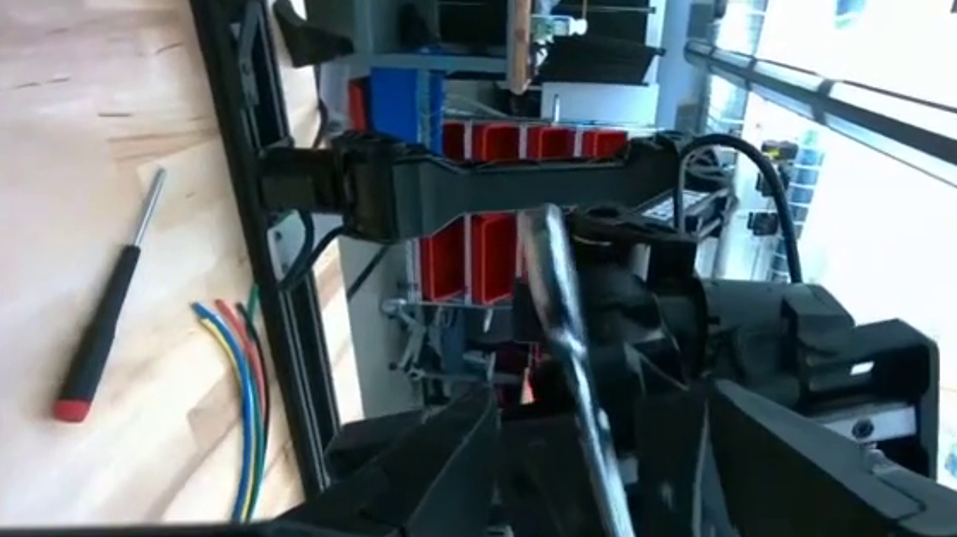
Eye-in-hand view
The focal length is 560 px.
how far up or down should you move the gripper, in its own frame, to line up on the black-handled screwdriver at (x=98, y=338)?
down by 7.2 centimetres

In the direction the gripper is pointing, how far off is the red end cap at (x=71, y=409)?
16.3 centimetres

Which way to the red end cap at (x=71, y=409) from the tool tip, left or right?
left

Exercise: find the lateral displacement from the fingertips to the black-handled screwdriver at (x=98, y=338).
left by 26.8 centimetres

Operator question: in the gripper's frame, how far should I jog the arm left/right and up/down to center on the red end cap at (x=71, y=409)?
left by 26.9 centimetres, then down by 10.0 centimetres

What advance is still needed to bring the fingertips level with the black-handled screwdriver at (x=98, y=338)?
19.3 centimetres

